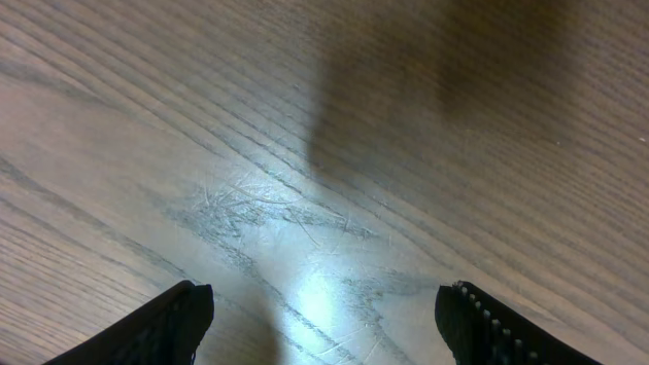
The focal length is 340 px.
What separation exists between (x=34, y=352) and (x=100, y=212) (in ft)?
0.38

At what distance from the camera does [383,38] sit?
0.490 ft

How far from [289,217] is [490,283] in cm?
11.1

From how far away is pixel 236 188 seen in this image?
0.17 metres

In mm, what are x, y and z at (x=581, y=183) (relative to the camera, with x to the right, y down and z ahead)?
(123, 1, 158)

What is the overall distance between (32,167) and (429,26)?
21.7 cm

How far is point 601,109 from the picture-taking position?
149mm

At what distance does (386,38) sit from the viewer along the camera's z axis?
14.9 cm

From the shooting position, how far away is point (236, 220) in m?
0.18

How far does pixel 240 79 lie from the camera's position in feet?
0.52

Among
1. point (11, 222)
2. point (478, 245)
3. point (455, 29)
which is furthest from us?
point (11, 222)

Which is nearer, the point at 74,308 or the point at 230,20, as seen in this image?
the point at 230,20

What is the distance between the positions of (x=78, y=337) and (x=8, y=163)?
113 millimetres

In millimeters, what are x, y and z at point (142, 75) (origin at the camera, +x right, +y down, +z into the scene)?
(-89, -52, 163)

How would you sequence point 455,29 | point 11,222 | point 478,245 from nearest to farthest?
1. point 455,29
2. point 478,245
3. point 11,222

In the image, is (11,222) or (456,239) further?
(11,222)

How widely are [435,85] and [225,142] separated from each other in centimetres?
10.4

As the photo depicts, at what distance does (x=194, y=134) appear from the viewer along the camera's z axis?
16.8 centimetres

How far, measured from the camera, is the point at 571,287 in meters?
0.17

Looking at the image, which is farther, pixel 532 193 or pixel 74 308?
pixel 74 308

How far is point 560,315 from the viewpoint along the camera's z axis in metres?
0.18

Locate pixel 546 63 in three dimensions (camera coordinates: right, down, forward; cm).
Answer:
(9.8, -5.3, 14.6)

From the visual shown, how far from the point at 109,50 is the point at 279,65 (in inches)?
3.31
